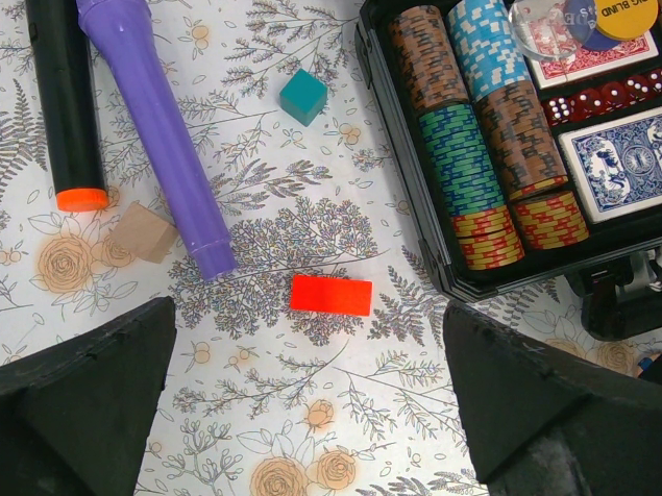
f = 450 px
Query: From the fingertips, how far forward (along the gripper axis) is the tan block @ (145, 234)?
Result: 118 mm
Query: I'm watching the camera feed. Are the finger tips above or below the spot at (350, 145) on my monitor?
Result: below
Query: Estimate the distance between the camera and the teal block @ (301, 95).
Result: 315 mm
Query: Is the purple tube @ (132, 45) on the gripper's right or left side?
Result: left
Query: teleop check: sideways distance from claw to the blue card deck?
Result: right by 228 mm
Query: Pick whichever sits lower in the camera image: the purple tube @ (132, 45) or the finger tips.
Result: the finger tips
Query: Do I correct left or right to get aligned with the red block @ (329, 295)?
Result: right
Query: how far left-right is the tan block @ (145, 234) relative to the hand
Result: left by 109 mm
